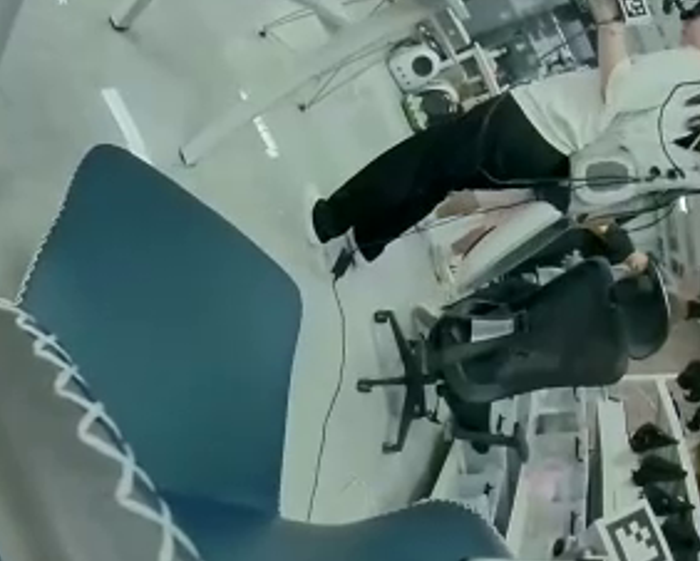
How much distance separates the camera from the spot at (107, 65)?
90.0 cm
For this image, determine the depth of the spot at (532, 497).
171.3 cm
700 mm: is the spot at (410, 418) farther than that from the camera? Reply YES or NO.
YES
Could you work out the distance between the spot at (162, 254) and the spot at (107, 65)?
88.0 cm
